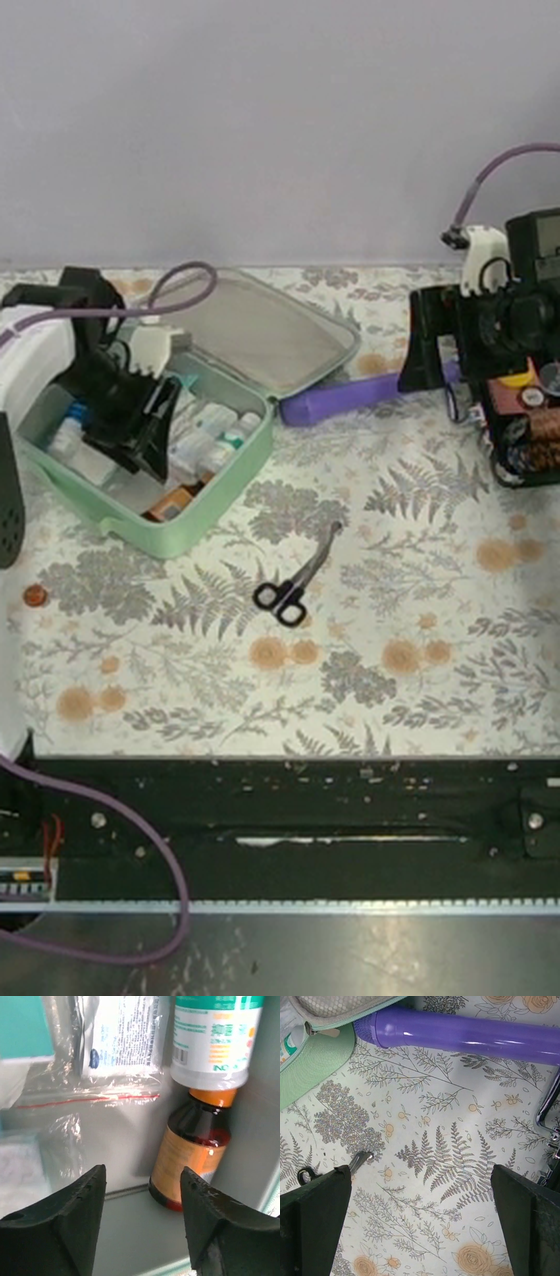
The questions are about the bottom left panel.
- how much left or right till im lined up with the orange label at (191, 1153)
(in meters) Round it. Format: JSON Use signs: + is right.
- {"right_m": 0.03}
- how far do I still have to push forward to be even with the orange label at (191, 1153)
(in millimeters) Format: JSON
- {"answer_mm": 16}
